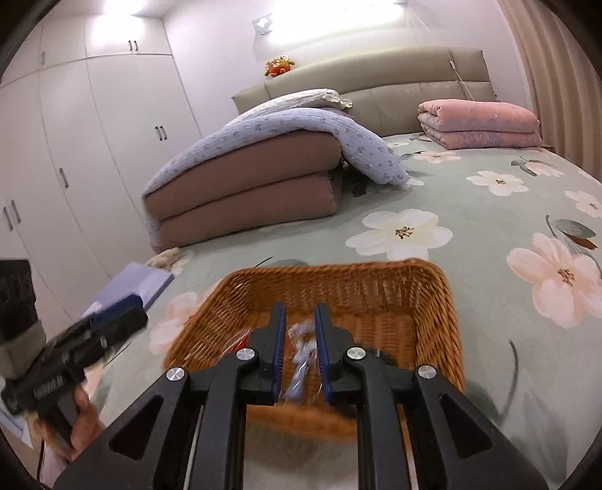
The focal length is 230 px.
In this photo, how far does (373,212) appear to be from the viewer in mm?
505

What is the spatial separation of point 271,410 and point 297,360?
0.086 meters

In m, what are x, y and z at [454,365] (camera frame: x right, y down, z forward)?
(0.113, 0.084, 0.126)

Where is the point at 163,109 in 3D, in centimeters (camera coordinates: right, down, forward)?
(-111.9, -115.0, 137.7)

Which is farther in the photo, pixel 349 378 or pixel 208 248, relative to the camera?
pixel 208 248

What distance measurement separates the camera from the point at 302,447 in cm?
15.8

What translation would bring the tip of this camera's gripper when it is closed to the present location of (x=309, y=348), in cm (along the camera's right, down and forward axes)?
(0.9, 7.0, 10.8)

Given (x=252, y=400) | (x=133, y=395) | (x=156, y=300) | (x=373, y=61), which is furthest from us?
(x=373, y=61)

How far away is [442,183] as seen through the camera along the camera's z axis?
52.9 cm

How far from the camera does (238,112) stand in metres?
1.503

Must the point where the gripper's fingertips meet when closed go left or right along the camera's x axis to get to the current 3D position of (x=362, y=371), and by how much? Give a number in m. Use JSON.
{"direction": "right", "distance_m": 0.020}

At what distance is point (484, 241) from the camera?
298mm

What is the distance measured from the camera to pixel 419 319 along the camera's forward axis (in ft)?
0.731

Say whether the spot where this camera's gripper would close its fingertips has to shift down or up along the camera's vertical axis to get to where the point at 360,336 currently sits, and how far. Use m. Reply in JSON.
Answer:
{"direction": "down", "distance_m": 0.057}

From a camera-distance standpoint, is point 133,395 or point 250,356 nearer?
point 250,356

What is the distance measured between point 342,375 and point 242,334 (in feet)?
0.833

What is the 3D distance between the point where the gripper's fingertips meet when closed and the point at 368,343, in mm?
136

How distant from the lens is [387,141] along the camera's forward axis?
3.829 feet

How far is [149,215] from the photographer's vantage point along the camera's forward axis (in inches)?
26.83

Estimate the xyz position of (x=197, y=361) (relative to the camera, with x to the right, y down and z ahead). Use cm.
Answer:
(-12.7, 13.6, 24.2)

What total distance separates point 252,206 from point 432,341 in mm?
515

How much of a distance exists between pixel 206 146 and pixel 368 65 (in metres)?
1.274

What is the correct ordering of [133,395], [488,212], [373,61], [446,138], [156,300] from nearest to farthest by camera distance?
[133,395] → [488,212] → [156,300] → [446,138] → [373,61]

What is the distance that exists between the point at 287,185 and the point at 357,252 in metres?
0.265

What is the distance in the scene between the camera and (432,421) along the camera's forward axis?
0.042 m

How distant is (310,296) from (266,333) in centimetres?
20.3
